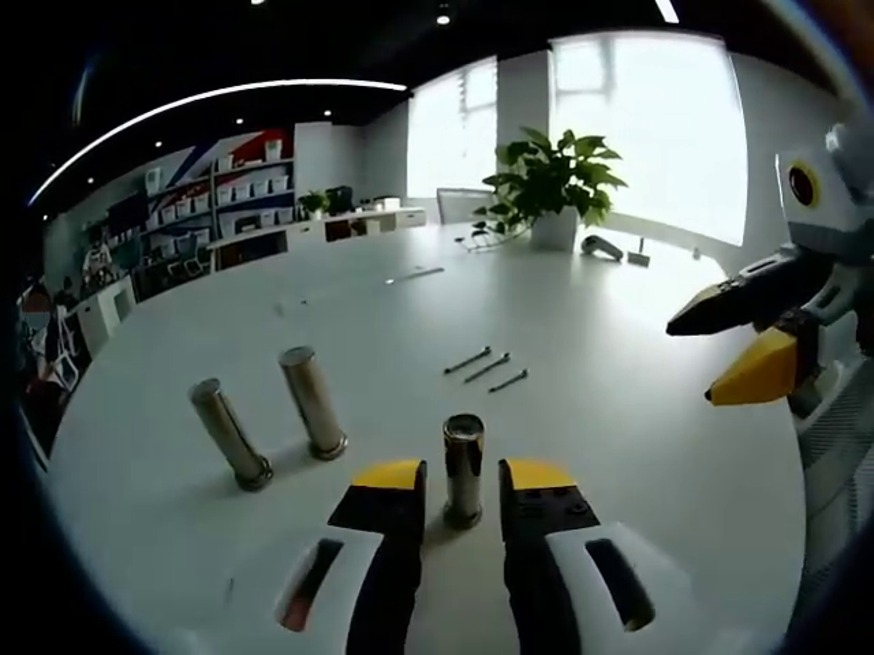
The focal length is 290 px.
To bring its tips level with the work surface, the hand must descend 1.2 inches.
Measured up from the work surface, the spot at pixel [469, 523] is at 0.0 inches.
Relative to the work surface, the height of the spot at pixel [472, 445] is 2.4 inches.
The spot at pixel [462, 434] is 2.5 inches above the work surface.
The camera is 5.3 inches above the work surface.
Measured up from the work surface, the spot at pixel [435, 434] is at 0.0 inches.
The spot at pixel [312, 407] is 1.5 inches above the work surface.
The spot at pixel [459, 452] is 2.3 inches above the work surface.
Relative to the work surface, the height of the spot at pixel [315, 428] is 1.0 inches.
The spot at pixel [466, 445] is 2.4 inches above the work surface.
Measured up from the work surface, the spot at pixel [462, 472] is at 1.8 inches.
